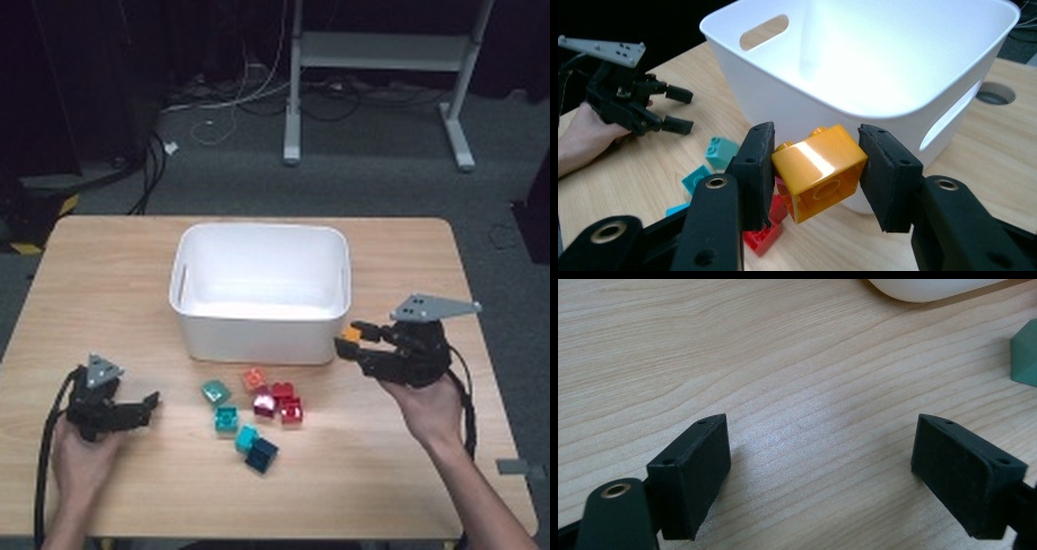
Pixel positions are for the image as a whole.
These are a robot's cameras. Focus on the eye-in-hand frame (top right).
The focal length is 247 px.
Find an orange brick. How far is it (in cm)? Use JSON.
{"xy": [818, 169], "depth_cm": 8.9}
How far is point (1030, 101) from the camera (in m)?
0.308
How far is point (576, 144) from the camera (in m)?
0.326
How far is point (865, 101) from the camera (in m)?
0.349
